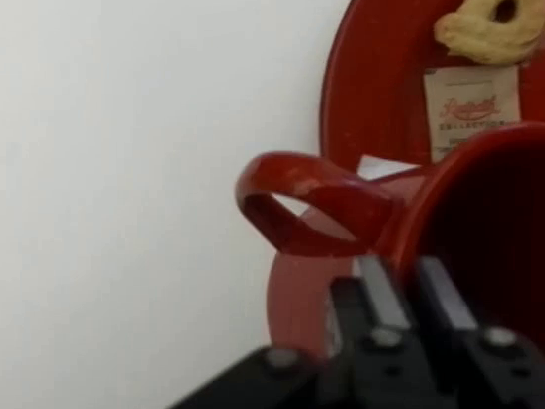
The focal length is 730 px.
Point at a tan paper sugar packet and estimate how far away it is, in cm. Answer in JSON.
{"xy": [470, 92], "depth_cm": 33.7}
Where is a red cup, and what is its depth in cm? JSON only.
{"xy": [527, 208], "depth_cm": 22.3}
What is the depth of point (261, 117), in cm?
34.7
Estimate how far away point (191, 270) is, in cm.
34.7
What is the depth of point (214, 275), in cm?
34.6
